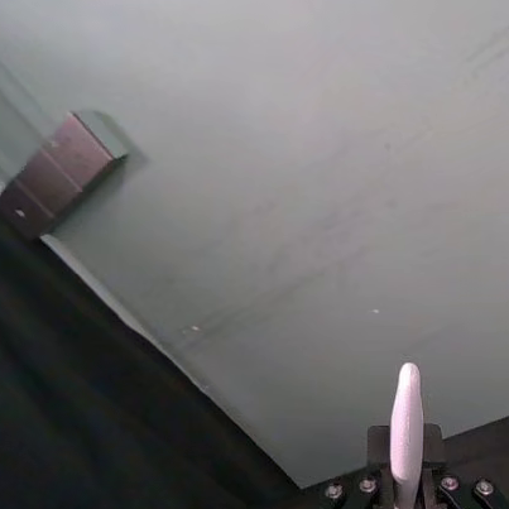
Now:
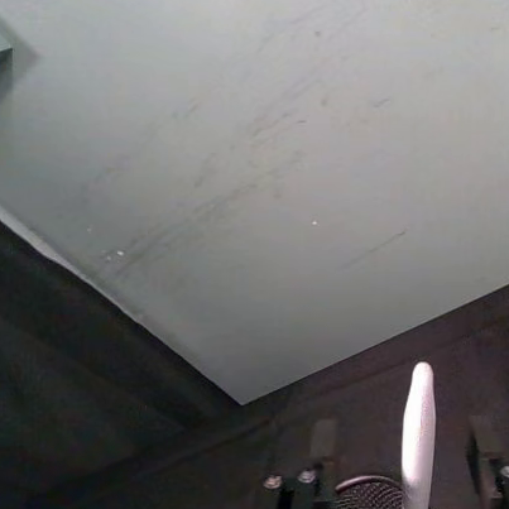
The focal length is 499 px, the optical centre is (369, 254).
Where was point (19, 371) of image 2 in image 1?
[98, 435]
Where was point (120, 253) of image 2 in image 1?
[195, 328]
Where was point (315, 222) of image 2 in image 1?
[376, 311]
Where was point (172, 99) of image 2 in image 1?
[255, 197]
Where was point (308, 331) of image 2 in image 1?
[364, 413]
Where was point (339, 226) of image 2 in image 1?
[398, 315]
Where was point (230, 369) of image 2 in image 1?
[286, 444]
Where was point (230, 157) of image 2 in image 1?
[302, 248]
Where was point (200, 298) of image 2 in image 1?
[264, 374]
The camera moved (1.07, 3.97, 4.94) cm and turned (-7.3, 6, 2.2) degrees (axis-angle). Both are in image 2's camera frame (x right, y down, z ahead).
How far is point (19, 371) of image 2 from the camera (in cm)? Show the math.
Match in image 1: (98, 435)
Lens distortion: small
Without the rotation = (98, 435) rotated by (7.3, -6, -2.2) degrees = (45, 386)
Parallax in x = 45 − 19 = 26 px
Pixels from centre = 45 − 369 = -324 px
Depth = (focal length × move right − pixels from centre × move ahead) / parallax = (499 × 1.07 − (-324) × 4.94) / 26 = (533.93 − (-1600.56)) / 26 = 2134.49 / 26 = 82.1 cm
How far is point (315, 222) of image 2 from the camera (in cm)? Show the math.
Match in image 1: (376, 311)
Lens distortion: small
Without the rotation = (376, 311) rotated by (7.3, -6, -2.2) degrees = (325, 248)
Parallax in y = 248 − 222 = 26 px
Pixels from centre = 248 − 254 = -6 px
Depth = (focal length × move down − pixels from centre × move ahead) / parallax = (499 × 3.97 − (-6) × 4.94) / 26 = (1981.03 − (-29.64)) / 26 = 2010.67 / 26 = 77.3 cm
